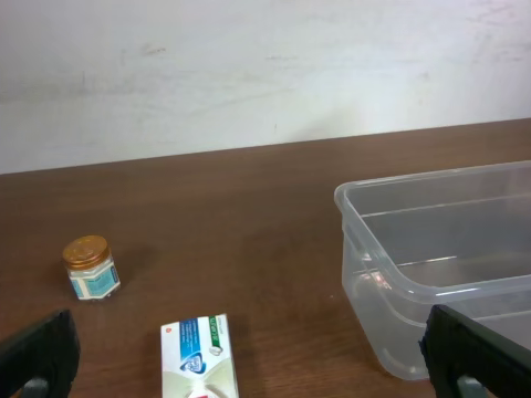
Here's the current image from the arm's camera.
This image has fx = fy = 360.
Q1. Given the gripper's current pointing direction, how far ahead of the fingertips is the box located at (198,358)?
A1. 10.4 centimetres

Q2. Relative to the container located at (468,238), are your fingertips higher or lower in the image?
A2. lower

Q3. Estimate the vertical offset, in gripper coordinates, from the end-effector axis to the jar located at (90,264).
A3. down by 11.9 centimetres

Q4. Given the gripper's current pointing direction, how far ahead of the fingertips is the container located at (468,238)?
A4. 22.5 centimetres

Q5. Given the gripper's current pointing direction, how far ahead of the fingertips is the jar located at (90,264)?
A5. 18.9 centimetres

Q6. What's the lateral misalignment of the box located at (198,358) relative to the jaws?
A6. left by 3.9 centimetres

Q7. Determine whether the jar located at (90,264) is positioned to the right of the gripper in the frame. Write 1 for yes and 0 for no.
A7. 0

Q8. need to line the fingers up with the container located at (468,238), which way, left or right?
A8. right

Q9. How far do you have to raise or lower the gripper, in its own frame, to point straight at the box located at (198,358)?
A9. down by 13.7 centimetres

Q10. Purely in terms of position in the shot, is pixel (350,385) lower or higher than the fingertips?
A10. lower

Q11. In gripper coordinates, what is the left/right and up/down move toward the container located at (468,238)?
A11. right by 20.7 centimetres, down by 11.4 centimetres

